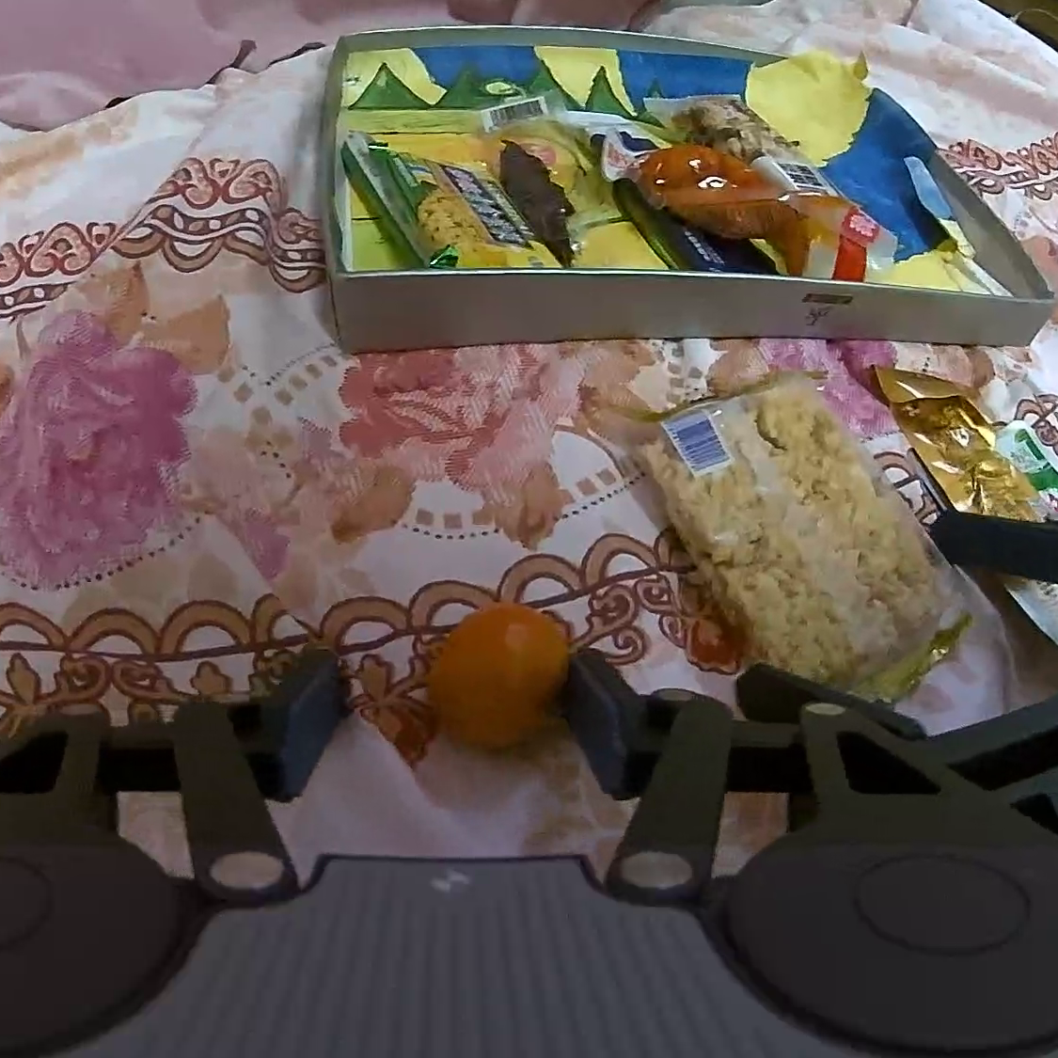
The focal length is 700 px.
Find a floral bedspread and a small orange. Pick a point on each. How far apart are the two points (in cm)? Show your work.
Floral bedspread: pixel (39, 437), depth ≈ 18.5 cm
Small orange: pixel (499, 671), depth ≈ 14.8 cm
Offset across the image ≈ 14.7 cm
Depth offset = 18.5 - 14.8 = 3.7 cm
Distance = sqrt(offset across the image^2 + depth offset^2) = sqrt(14.7^2 + 3.7^2) = 15.2 cm
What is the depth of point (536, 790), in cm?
15.3
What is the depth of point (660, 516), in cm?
20.6
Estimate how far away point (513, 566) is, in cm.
19.3
